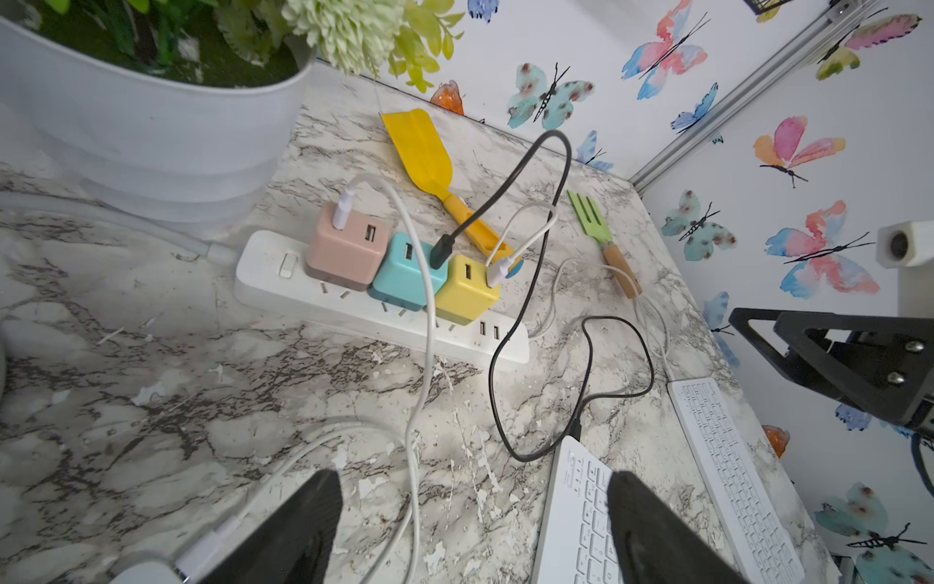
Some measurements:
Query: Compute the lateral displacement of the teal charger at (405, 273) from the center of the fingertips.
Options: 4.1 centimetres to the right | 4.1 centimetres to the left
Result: 4.1 centimetres to the left
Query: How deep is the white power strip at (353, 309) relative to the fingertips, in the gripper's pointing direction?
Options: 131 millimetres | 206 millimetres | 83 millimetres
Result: 131 millimetres
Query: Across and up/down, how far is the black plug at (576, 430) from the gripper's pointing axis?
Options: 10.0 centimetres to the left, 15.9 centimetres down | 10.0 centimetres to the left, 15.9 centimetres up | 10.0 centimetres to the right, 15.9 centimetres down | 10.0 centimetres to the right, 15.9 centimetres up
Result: 10.0 centimetres to the right, 15.9 centimetres down
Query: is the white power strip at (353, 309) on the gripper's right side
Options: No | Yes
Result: No
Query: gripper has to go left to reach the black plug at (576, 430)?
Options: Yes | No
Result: No
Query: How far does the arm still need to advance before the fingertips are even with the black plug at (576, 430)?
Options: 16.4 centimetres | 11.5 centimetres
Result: 16.4 centimetres
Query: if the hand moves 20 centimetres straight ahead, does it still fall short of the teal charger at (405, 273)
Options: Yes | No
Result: No
